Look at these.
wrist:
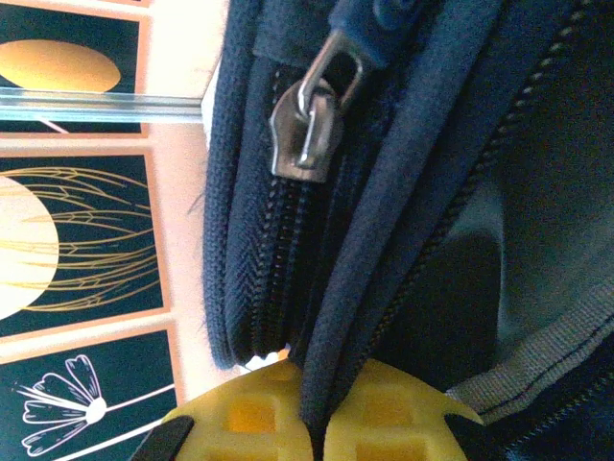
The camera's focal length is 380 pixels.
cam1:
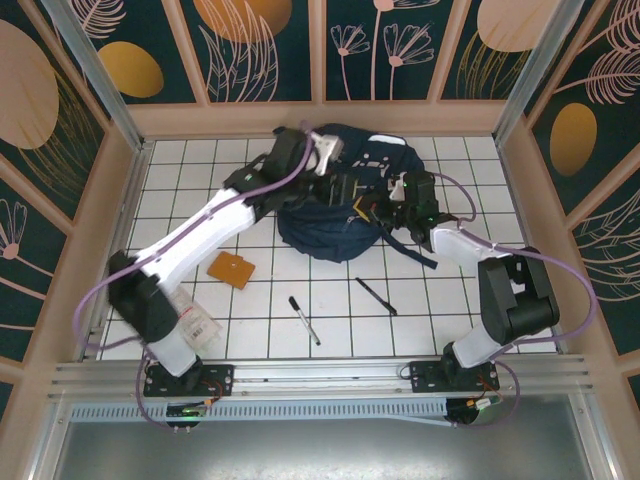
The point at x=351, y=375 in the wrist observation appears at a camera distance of 6.9cm.
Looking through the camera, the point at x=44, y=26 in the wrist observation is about 51.9cm away.
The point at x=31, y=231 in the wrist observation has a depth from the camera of 66.0cm.
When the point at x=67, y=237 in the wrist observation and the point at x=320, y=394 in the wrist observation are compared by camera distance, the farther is the point at x=67, y=237 in the wrist observation.
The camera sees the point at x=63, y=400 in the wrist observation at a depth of 64.4cm.
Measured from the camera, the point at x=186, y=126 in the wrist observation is 79.9cm away.
